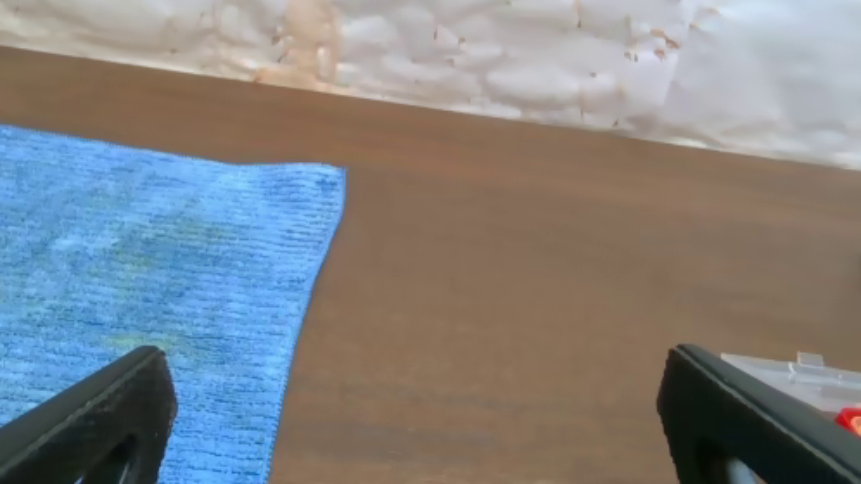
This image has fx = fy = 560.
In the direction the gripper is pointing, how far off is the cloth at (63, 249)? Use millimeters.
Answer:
198mm along the approach axis.
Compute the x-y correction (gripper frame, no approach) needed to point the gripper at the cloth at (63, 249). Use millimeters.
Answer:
You'd move 220mm to the left and 118mm down.
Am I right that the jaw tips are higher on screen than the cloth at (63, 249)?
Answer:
No.
